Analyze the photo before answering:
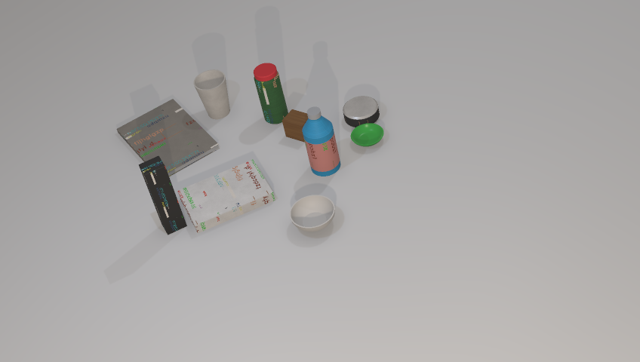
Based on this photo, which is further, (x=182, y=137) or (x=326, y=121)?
(x=182, y=137)

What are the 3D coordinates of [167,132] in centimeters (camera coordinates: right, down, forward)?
(-37.4, -12.0, 261.9)

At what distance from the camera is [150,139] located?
2.609 m

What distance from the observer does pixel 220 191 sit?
7.922 ft

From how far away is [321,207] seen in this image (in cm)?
234.6

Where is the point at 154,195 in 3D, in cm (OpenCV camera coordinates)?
(-35.7, 3.2, 229.5)

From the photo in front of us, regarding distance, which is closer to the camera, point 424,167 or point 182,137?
point 424,167

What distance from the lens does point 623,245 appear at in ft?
7.025

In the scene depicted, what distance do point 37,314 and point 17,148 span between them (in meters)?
0.581

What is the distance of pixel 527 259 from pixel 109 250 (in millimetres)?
918

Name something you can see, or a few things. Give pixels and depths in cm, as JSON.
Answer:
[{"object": "box", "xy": [163, 194], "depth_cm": 230.5}, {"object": "block", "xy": [294, 124], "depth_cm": 250.2}]

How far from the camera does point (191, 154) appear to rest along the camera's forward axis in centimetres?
254.5

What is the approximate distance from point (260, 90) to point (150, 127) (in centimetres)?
31.6

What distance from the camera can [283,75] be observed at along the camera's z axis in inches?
107.45

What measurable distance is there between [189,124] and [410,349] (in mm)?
893

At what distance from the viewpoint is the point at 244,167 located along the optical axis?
2.462m

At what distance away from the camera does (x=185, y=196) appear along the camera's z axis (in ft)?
7.950
